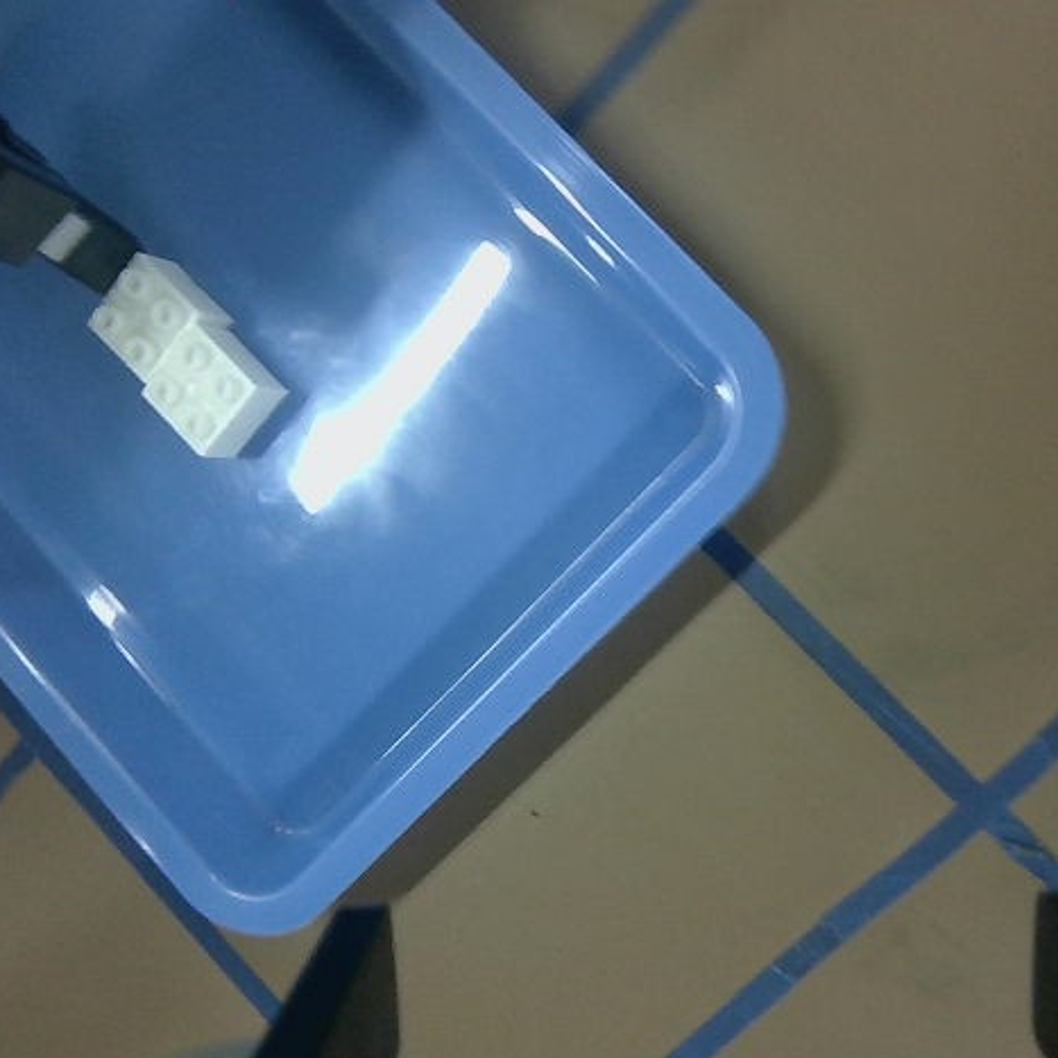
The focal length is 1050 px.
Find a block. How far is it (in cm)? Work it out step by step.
Location: (214, 395)
Endpoints: (168, 347), (253, 431)
Span in the image = √((253 − 168)² + (431 − 347)²) = 120 px
Physical span ≈ 3.9 cm
Distance from the camera = focal length × physical span ÷ span in the image = 1050 × 3.9 ÷ 120 = 34.1 cm
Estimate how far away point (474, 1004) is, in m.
0.366
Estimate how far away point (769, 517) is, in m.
0.329
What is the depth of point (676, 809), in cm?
34.3
